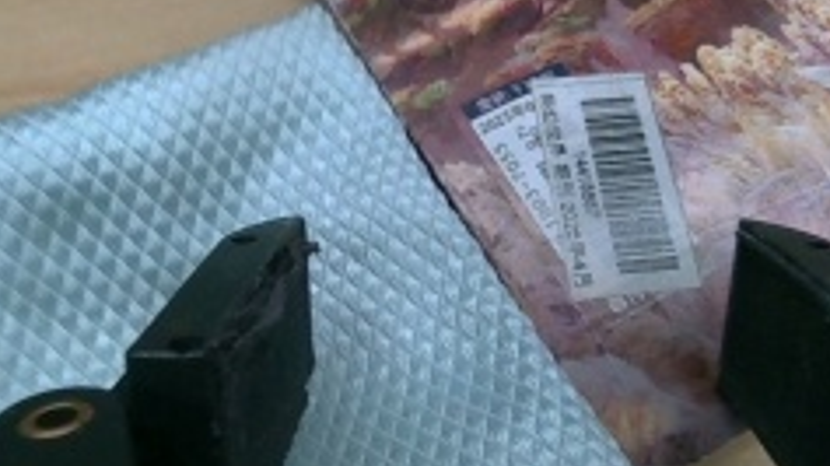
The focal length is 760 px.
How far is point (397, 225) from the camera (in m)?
0.121
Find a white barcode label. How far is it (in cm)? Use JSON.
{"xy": [621, 225], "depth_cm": 12.3}
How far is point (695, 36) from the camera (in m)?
0.138
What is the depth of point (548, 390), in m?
0.108
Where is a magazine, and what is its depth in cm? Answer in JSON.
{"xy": [817, 19], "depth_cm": 14.2}
